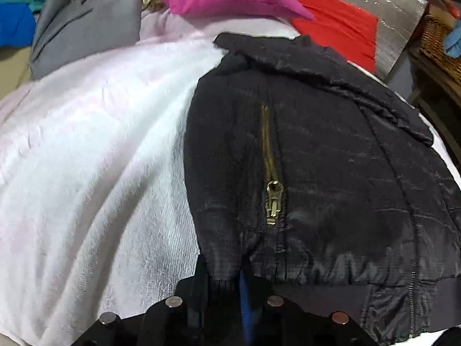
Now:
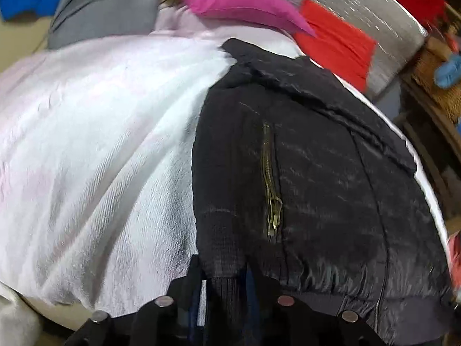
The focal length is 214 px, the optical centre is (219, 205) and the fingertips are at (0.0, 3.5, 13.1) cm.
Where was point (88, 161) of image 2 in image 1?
[67, 204]
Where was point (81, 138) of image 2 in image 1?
[59, 180]
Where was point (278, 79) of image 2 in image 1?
[273, 62]
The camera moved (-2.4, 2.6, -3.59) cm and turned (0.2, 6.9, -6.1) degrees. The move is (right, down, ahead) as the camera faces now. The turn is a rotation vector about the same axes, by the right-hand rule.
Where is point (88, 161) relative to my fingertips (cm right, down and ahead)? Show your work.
Match in image 1: (67, 204)
Lens distortion: too large to triangulate
Depth by eye: about 16.5 cm
Right of the camera: about -12.0 cm
Down from the camera: about -4.0 cm
From the fingertips = (right, down, depth) - fingertips = (-12.0, -4.0, 16.5) - (0.0, 3.5, 13.1) = (-12.0, -7.5, 3.4) cm
Would closing now pinch that exact spot? no
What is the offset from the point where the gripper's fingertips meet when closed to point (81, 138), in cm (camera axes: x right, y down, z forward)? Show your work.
Match in image 1: (59, 180)
Lens distortion: too large to triangulate
Depth by eye: about 17.4 cm
Right of the camera: about -13.8 cm
Down from the camera: about -6.7 cm
From the fingertips = (right, down, depth) - fingertips = (-13.8, -6.7, 17.4) - (0.0, 3.5, 13.1) = (-13.8, -10.2, 4.3) cm
Would closing now pinch that exact spot? no
